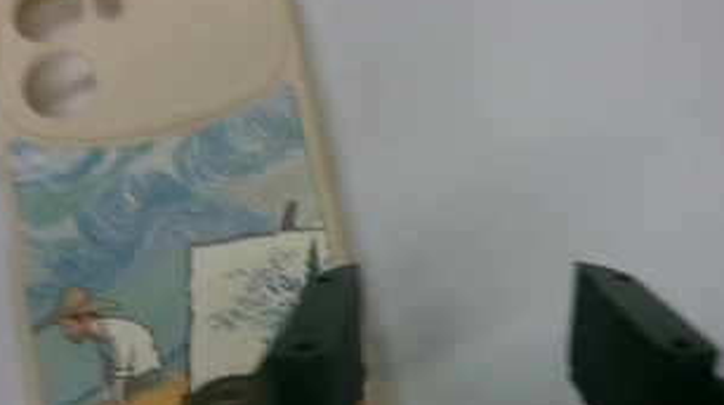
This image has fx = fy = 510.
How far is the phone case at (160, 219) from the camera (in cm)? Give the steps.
Actual size ≈ 8.4 cm
Opposite edges: (13, 241), (333, 195)
Size in pixels = √((333 − 13)² + (241 − 195)²) = 323 px
Depth = focal length × actual size ÷ size in pixels = 510 × 8.4 ÷ 323 = 13.3 cm
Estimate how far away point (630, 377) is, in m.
0.079
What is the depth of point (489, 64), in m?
0.153
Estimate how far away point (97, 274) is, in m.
0.130
